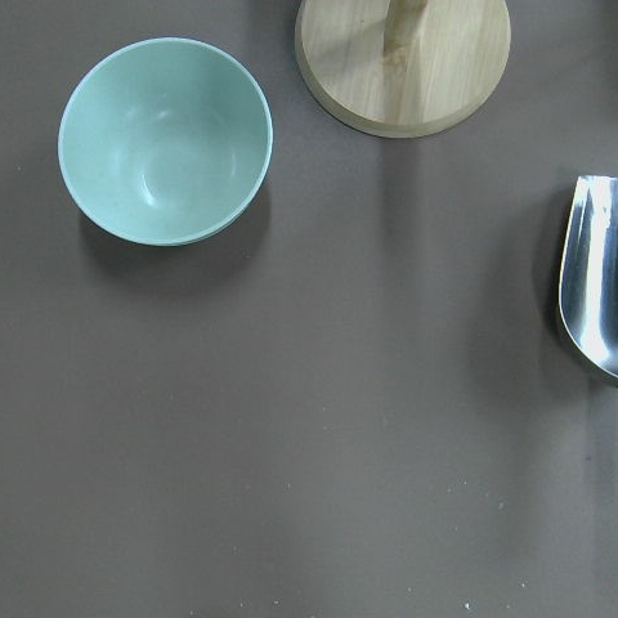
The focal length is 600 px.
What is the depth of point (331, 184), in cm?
41.7
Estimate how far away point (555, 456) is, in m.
0.38
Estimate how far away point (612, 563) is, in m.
0.37
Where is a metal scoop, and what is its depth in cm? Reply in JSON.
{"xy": [617, 260], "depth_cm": 37.5}
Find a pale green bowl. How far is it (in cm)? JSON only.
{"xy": [165, 135], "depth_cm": 41.7}
